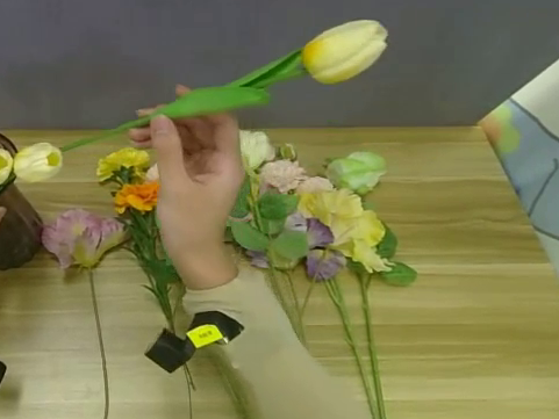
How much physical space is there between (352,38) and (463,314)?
523 millimetres

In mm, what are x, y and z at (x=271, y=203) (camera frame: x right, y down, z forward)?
(-11, -9, 682)

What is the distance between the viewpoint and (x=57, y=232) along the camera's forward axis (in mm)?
604

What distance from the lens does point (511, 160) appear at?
0.865 metres

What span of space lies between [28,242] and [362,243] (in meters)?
0.409

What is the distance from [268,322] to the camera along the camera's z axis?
1.318ft

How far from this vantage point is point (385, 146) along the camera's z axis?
85.6 cm

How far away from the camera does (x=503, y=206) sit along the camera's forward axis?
0.842 meters

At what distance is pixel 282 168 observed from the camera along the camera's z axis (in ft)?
2.385

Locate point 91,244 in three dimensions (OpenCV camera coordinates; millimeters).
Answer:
(-221, 50, 612)

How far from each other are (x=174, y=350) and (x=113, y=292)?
0.261 metres

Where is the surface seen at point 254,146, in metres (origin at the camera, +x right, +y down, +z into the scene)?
(-0.031, -0.088, 0.692)

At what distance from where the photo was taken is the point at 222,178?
379 mm

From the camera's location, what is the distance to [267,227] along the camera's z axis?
2.237 feet

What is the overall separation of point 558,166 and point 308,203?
1.043ft

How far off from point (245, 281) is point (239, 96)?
15.7 cm

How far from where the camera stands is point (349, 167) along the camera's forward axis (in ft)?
2.480
